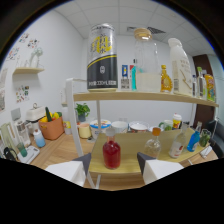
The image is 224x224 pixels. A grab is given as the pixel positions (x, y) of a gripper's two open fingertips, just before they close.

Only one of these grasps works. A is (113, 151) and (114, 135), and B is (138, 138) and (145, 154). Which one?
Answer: A

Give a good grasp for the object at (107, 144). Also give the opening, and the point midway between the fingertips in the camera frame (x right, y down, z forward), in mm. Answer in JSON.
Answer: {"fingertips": [[99, 143], [121, 143]], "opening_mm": 44, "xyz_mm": [-2, 60, 163]}

